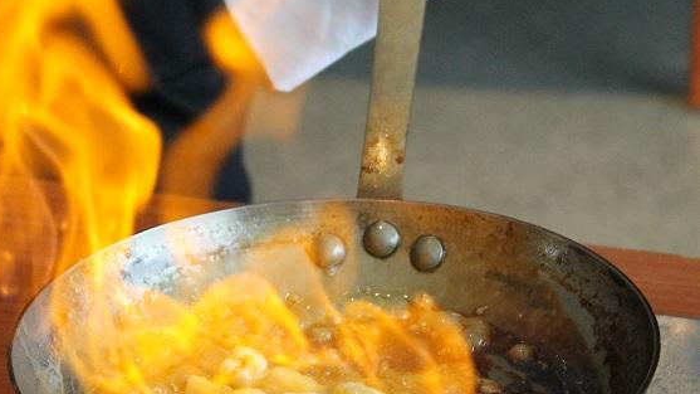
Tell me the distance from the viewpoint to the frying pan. 106.7 cm
